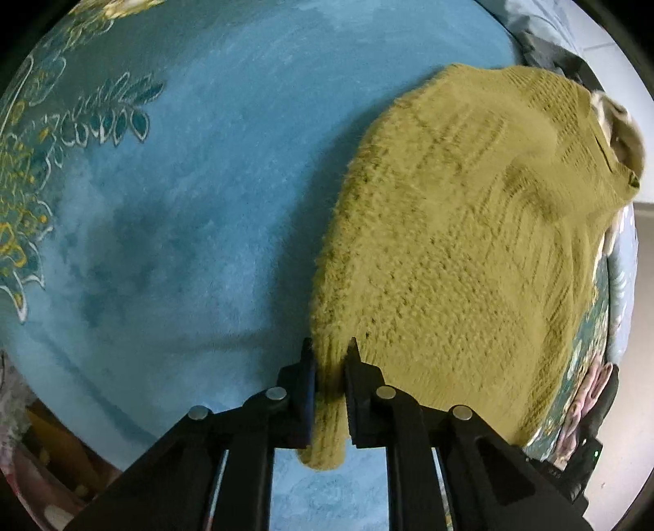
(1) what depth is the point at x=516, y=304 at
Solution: Approx. 15.9 cm
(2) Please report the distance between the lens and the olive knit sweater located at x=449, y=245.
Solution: Approx. 15.0 cm
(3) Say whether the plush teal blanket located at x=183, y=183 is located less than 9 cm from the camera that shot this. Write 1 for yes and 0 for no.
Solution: 0
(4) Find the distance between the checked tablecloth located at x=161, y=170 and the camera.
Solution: No checked tablecloth visible
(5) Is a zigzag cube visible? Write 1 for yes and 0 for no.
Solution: 0
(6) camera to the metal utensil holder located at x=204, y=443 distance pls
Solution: No metal utensil holder in this image
